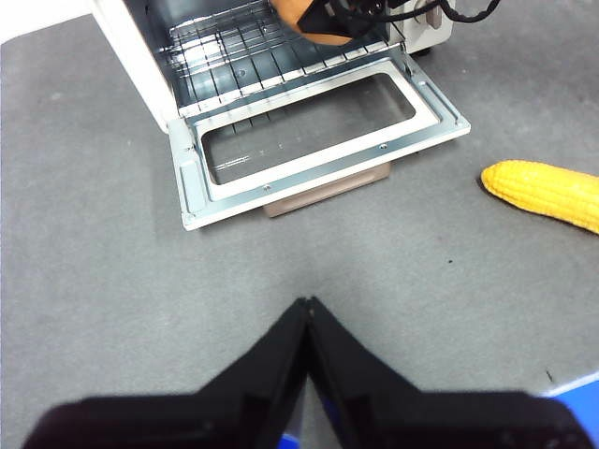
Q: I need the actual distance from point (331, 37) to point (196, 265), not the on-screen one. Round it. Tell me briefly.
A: approx 26 cm
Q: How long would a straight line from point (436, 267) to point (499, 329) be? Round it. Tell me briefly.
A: About 7 cm apart.
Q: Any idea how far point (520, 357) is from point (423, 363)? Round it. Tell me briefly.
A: About 7 cm, straight-line.
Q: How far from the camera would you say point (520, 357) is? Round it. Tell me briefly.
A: 33 cm, roughly.
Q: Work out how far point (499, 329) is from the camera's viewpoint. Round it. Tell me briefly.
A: Its depth is about 35 cm.
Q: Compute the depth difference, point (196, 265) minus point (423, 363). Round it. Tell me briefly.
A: The gap is 9 cm.
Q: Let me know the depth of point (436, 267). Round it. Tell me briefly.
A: Around 38 cm.
